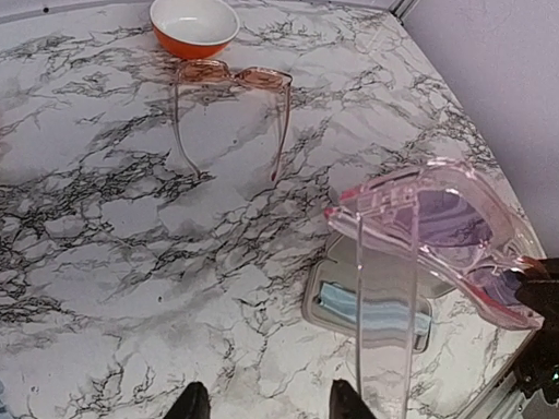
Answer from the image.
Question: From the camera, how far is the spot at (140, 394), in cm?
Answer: 27.5 centimeters

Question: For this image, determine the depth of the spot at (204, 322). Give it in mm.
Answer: 325 millimeters

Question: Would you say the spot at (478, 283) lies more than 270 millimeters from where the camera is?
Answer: nope

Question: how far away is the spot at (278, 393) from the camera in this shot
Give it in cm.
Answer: 32.0 centimeters

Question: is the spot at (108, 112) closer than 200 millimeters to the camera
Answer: nope

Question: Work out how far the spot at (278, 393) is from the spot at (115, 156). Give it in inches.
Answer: 11.4 inches

